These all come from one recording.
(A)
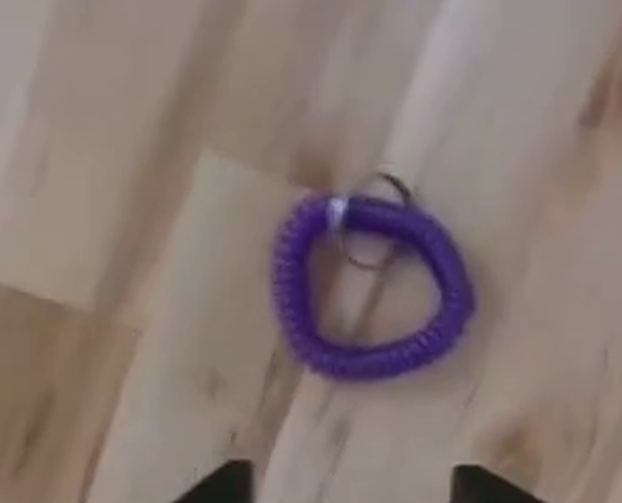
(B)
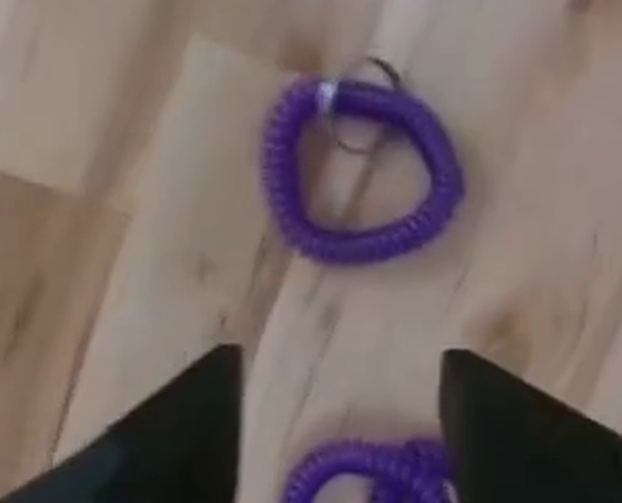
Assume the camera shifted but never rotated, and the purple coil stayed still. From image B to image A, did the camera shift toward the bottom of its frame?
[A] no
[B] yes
[A] no
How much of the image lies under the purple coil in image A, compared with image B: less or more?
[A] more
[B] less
[B] less
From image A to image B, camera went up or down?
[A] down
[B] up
[A] down
